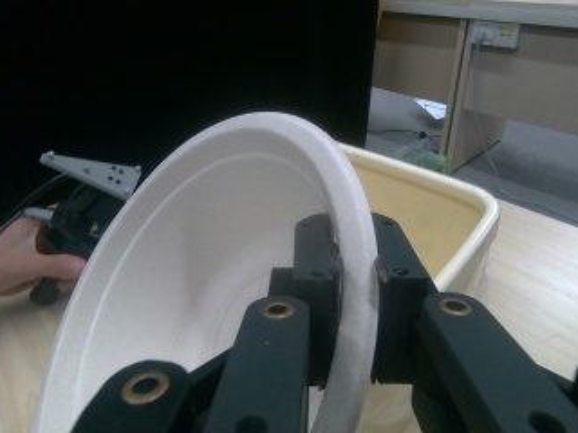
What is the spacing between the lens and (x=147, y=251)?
0.622ft

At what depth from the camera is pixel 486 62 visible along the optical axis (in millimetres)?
1479

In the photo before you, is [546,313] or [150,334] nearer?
[150,334]

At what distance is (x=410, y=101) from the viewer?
98.49 inches

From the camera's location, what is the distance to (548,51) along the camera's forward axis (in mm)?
1318

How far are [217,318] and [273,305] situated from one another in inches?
5.00

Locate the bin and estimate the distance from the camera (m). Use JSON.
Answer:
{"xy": [430, 211], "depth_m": 0.290}

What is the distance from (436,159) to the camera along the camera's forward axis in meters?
1.733

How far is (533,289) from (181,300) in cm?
35.0

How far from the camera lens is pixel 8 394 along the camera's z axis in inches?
13.08

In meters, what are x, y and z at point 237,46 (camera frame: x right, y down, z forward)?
(-0.146, -0.489, 1.128)

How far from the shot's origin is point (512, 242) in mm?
437

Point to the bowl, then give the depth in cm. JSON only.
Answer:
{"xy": [195, 271], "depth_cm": 19.2}

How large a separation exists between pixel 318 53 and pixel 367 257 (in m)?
1.356

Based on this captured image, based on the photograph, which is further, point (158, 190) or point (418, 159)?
point (418, 159)

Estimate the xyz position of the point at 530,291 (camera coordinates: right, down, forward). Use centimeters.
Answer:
(23.8, 7.4, 37.5)

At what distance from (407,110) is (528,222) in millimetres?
2070

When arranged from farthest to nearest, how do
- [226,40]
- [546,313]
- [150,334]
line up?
[226,40]
[546,313]
[150,334]

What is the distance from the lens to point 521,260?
0.412 metres
